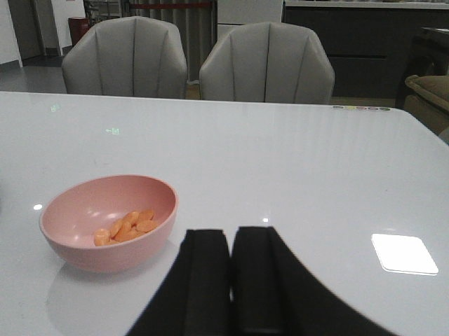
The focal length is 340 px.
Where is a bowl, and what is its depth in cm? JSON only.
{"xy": [91, 206], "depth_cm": 39.6}
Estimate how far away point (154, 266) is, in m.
0.358
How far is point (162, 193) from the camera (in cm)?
40.2
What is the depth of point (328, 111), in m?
0.836
